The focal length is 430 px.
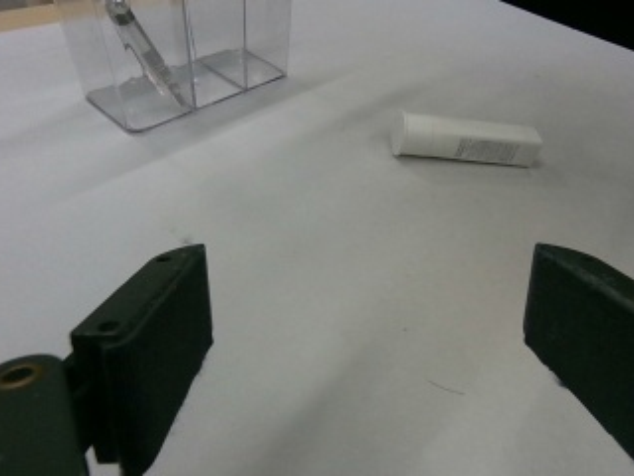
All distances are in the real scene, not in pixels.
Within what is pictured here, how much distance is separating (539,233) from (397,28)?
27.5cm

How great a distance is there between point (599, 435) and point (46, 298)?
0.715 feet

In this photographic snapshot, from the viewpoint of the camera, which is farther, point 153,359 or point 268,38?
point 268,38

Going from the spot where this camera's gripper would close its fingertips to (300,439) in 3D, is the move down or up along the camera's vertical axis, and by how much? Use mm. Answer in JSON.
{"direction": "down", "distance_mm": 60}

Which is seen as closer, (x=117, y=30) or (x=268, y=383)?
(x=268, y=383)

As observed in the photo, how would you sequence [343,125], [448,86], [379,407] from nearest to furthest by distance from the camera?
[379,407]
[343,125]
[448,86]

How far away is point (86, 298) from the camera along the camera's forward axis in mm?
175

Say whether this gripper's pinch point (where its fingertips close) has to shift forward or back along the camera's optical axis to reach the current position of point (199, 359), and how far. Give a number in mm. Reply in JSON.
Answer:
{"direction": "back", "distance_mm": 21}

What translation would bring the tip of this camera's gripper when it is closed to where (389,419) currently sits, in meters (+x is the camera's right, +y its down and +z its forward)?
(0.011, 0.057, 0.039)

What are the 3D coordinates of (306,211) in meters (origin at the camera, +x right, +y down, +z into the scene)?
(-0.005, -0.014, 0.223)

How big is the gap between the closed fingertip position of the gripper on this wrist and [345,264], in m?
0.087

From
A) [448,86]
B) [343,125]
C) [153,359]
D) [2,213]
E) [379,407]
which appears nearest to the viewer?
[153,359]

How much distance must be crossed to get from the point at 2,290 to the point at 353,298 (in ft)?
0.463

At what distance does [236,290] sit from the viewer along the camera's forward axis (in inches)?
7.26

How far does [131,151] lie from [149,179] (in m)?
0.027

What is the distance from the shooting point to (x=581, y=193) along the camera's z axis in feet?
0.840

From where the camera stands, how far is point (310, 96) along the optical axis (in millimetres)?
305

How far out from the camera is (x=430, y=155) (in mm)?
259

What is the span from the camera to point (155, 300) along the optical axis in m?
0.075

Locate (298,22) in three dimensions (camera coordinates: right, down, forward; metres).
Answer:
(-0.017, -0.198, 0.397)

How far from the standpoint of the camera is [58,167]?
0.749 feet

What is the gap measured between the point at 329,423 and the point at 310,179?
134 millimetres

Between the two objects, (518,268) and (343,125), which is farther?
(343,125)

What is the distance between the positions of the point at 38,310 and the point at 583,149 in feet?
1.084

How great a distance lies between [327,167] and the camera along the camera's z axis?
0.249 metres

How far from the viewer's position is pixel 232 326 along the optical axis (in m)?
0.172

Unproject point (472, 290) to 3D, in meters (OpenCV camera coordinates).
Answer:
(0.072, 0.024, 0.196)
